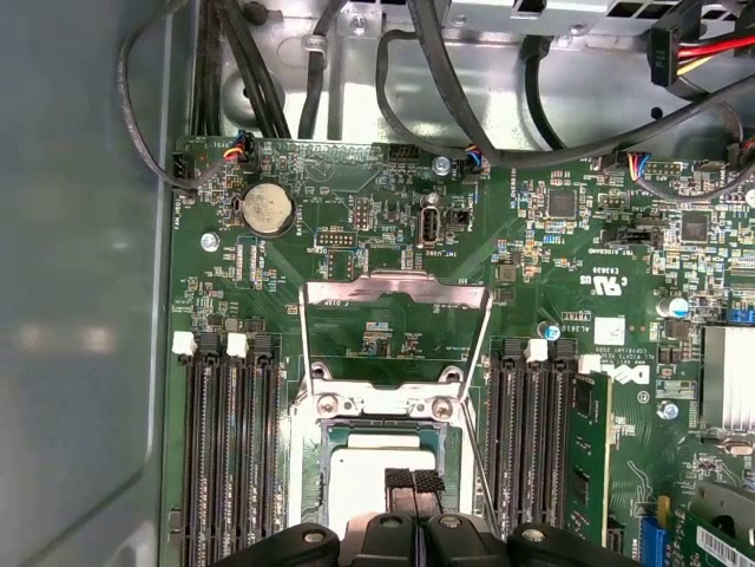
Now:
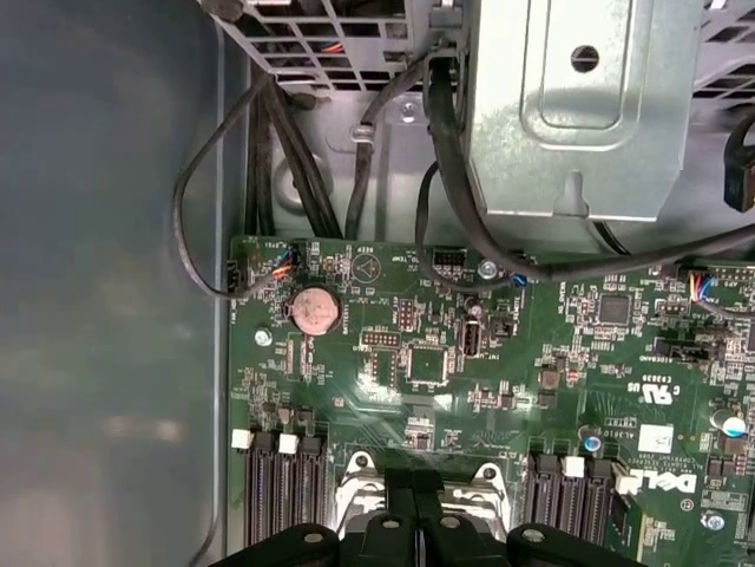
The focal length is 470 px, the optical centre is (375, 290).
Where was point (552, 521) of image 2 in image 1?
[518, 418]
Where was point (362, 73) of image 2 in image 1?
out of view
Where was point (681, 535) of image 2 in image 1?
[640, 429]
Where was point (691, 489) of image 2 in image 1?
[646, 380]
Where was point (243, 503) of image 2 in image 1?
[183, 427]
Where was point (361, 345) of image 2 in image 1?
[316, 247]
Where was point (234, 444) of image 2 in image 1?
[174, 353]
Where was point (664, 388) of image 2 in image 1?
[613, 279]
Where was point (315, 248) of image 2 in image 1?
[267, 148]
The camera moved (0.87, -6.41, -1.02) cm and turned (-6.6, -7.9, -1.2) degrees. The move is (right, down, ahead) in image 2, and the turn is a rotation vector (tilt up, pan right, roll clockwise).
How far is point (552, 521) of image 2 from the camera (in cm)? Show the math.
Same point in image 1: (518, 418)
Lens distortion: small
With the camera's turn undone = (518, 418) rotated by (6.6, 7.9, 1.2) degrees = (585, 370)
Disparity in y = 370 - 521 = -151 px
Pixels from centre = 370 - 290 = 80 px
Depth = (focal length * move down - pixels from centre * move ahead) / disparity = (470 * (-6.41) - 80 * (-1.02)) / (-151) = (-3012.7 - (-81.6)) / (-151) = -2931.1 / (-151) = 19.4 cm
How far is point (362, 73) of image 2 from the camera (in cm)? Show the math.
Same point in image 1: out of view, so can't triangulate
Estimated depth ≈ 17.6 cm
